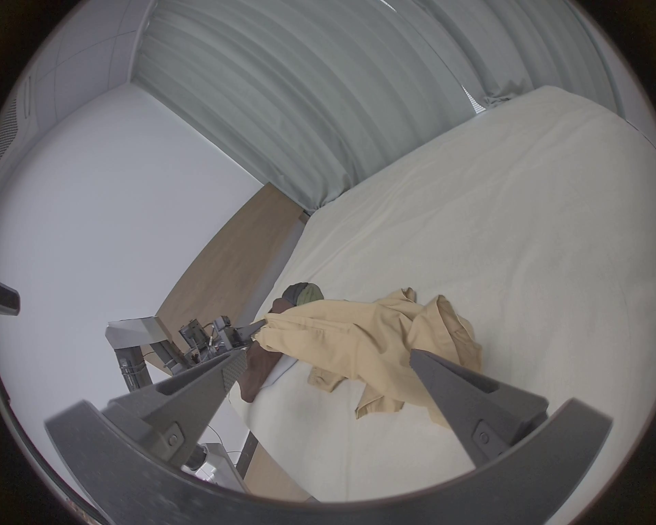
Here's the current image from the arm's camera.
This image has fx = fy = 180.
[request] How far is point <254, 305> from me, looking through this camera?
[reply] Looks like 103.0 cm.
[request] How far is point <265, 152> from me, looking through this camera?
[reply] Looks like 118.4 cm.
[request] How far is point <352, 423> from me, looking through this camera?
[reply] Looks like 26.9 cm.
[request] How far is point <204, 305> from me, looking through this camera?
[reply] Looks like 84.1 cm.
